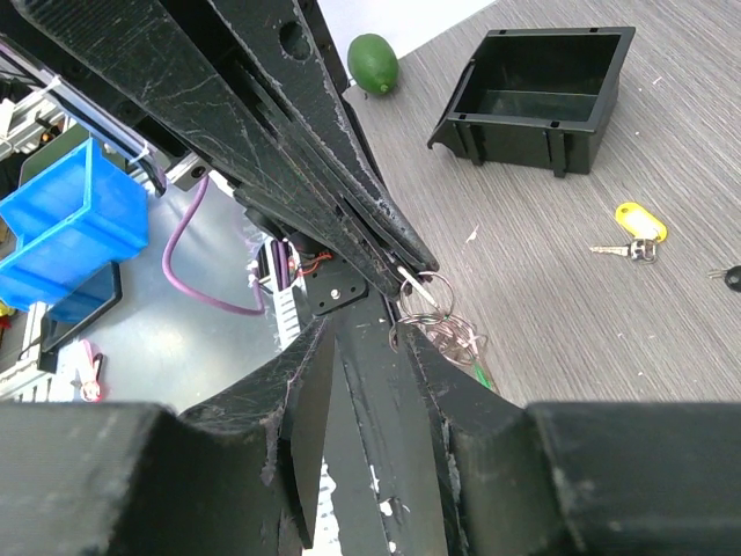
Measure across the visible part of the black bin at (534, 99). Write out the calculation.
Real size ~ 13.1 cm
Edge pixels: (511, 162), (546, 29)
Size in the image = sqrt((546 - 511)**2 + (162 - 29)**2) = 138 px
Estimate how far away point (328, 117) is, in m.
0.123
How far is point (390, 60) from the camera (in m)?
0.581
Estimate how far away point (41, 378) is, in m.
0.652
